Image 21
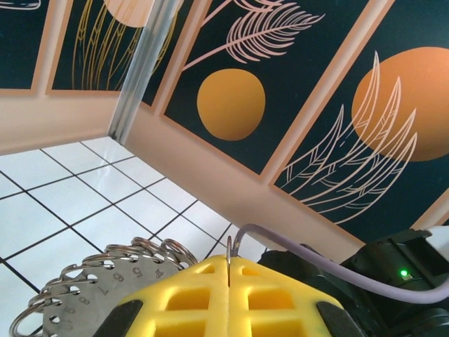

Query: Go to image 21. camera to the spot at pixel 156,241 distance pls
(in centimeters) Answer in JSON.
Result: {"answer_cm": 50.1}
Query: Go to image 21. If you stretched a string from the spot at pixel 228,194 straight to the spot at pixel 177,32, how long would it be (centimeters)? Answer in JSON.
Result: {"answer_cm": 43.4}
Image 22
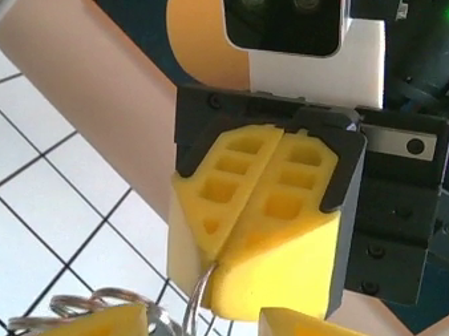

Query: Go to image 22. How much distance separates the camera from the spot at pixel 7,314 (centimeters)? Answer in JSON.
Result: {"answer_cm": 41.2}
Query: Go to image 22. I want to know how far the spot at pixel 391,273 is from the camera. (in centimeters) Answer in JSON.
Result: {"answer_cm": 19.8}
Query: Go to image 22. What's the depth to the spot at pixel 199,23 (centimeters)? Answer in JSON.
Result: {"answer_cm": 67.7}
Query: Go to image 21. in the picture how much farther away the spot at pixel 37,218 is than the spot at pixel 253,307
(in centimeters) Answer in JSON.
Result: {"answer_cm": 34.7}
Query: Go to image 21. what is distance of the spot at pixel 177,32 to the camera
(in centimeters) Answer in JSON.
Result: {"answer_cm": 69.0}
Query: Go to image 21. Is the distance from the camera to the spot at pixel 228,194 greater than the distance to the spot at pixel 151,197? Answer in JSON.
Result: {"answer": true}
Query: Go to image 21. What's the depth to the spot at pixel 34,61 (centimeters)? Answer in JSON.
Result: {"answer_cm": 48.5}
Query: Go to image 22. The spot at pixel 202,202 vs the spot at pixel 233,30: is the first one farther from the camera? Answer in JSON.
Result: {"answer": false}
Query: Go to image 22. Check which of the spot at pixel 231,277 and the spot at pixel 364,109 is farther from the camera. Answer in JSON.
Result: {"answer": "spot at pixel 364,109"}
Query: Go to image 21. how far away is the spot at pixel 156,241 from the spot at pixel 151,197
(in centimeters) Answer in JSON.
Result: {"answer_cm": 12.8}
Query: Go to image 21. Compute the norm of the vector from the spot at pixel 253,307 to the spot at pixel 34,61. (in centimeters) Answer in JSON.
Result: {"answer_cm": 58.2}
